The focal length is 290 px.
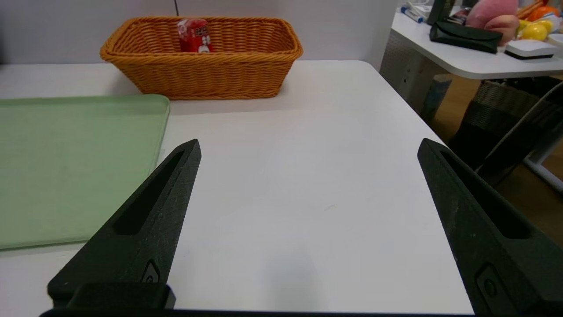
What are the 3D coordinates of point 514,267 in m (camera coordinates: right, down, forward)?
(0.053, 0.025, 0.065)

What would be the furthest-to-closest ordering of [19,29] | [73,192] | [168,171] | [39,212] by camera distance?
1. [19,29]
2. [73,192]
3. [39,212]
4. [168,171]

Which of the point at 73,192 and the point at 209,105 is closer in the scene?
the point at 73,192

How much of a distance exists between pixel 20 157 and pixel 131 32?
10.35 inches

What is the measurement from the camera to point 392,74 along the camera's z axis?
997 mm

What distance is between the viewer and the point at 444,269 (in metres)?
0.265

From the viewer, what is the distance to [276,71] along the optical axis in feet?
1.441

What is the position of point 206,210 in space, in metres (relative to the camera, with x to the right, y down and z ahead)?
(-0.083, 0.053, 0.304)

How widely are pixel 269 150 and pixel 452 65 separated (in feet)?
1.712

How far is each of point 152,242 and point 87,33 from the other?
62.2cm

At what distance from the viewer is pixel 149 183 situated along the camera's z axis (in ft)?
0.293

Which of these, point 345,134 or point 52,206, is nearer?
point 52,206

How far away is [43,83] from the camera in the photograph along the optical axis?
1.605 ft

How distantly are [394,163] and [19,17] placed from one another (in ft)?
2.207

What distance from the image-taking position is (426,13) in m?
0.889

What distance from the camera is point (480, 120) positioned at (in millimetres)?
1383

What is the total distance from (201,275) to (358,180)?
0.677 ft

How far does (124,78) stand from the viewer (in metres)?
0.521

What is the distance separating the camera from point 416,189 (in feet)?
1.124

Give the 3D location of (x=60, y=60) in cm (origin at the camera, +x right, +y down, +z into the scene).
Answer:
(-43.9, -19.6, 55.4)

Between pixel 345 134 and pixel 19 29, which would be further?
pixel 19 29

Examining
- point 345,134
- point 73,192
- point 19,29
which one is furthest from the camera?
point 19,29

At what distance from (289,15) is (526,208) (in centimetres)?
140.9
